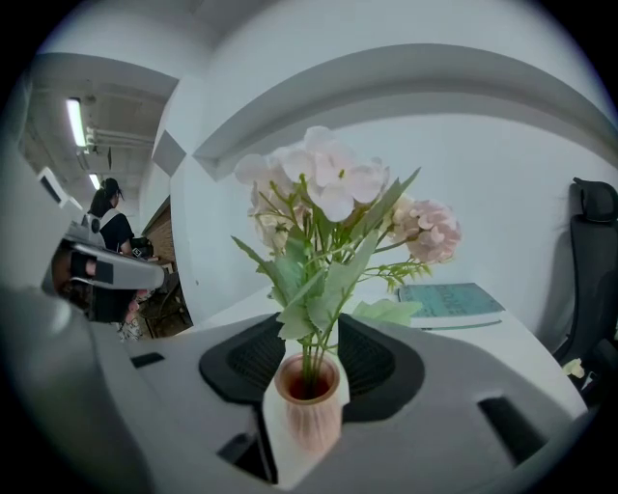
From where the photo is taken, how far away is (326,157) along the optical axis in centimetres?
8.6

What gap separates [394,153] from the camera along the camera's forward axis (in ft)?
1.199

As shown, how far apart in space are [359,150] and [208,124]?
2.524 feet

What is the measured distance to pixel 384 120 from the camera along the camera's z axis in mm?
355

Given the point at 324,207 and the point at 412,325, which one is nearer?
the point at 324,207

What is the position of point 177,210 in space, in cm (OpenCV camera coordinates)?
(-84.5, -21.4, 72.8)

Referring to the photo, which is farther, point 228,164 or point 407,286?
point 228,164

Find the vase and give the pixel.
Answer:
(309, 410)

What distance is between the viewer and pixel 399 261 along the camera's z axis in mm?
403

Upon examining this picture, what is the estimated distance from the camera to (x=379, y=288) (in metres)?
0.440

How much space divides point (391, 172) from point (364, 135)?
0.508ft

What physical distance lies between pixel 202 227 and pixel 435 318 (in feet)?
3.421

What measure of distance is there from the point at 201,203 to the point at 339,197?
0.927 m

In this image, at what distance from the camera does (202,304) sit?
702 mm

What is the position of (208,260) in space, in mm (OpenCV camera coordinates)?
(-593, 97, 748)

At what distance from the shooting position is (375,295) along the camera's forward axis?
425mm

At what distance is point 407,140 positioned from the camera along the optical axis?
33.8 centimetres

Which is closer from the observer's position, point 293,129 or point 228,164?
point 293,129
